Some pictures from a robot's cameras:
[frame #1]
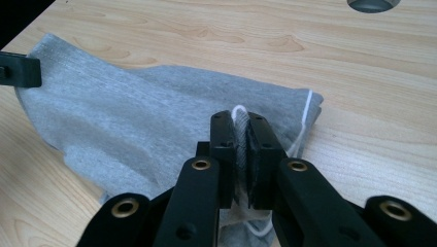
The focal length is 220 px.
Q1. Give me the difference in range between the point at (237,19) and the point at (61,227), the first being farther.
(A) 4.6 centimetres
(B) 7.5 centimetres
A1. B

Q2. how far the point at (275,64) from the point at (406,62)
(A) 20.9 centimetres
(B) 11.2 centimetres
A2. B

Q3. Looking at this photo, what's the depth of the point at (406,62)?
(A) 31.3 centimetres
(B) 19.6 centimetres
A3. B

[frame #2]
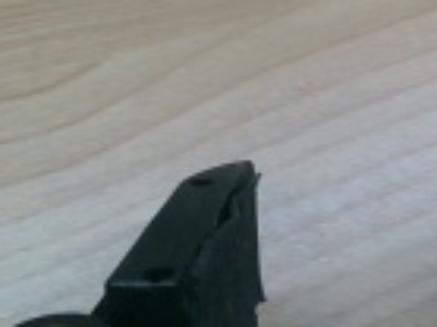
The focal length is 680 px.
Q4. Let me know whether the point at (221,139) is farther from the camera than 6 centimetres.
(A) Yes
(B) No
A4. A

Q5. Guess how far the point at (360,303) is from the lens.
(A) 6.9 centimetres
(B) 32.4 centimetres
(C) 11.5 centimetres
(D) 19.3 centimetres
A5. C

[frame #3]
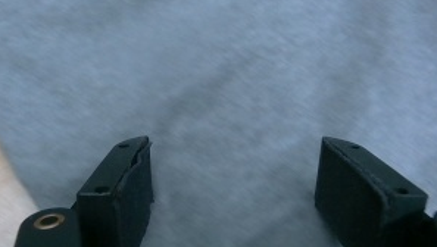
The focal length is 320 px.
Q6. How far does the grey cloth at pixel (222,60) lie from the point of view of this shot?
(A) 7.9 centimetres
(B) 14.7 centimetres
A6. B

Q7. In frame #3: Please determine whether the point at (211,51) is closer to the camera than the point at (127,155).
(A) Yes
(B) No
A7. B

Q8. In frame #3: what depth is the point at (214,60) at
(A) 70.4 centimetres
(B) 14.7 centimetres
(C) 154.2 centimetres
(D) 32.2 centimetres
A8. B

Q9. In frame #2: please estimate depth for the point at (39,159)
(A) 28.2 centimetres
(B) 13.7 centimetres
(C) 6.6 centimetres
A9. B

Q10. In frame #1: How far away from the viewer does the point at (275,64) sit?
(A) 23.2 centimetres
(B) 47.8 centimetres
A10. A

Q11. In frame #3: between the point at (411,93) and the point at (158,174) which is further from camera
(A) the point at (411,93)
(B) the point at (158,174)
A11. A

